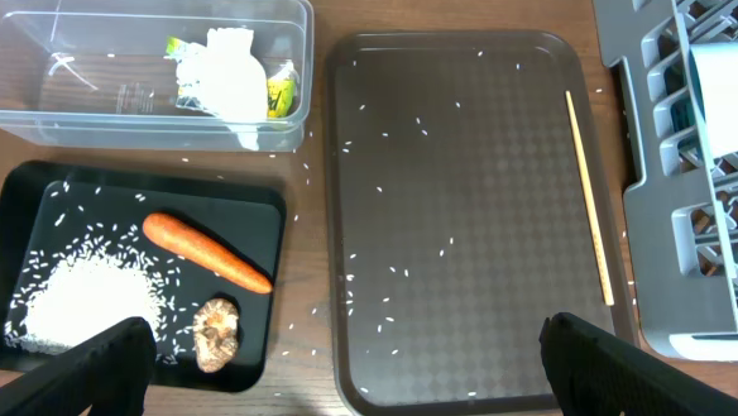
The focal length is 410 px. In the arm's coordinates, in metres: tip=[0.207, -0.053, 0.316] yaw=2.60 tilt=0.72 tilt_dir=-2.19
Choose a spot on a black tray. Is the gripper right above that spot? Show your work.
Black tray: at (460, 91)
Where the gripper would land: (326, 310)
Error right in the image ≈ 0.148 m
Error up in the image ≈ 0.243 m
Image right, in the arm's axes = (cos(yaw), sin(yaw)) = (cos(2.60), sin(2.60)) = (-0.857, 0.516)
Image up, in the arm's axes = (-sin(yaw), cos(yaw)) = (-0.516, -0.857)
Move = error right × image right + error up × image up = 0.148 × (-0.857, 0.516) + 0.243 × (-0.516, -0.857) = (-0.252, -0.132) m
Target = tip + move = (0.207, -0.053) + (-0.252, -0.132) = (-0.045, -0.185) m
Distance to move = √((-0.252)² + (-0.132)²) = 0.284 m
Lined up (within 0.02 m)? 0.284 ≥ 0.02, so no
